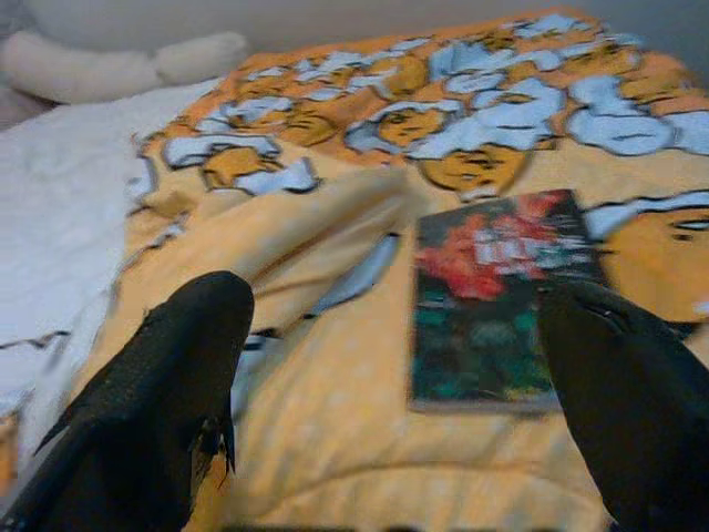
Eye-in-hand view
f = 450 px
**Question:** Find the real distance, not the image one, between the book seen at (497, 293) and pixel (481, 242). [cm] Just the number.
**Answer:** 6

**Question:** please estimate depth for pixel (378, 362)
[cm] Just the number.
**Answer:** 33

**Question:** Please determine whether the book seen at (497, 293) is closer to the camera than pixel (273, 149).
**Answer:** yep

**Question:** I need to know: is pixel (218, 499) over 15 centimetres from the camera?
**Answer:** yep

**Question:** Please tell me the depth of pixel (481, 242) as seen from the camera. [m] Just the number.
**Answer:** 0.38

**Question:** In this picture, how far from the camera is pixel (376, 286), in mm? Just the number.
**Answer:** 392

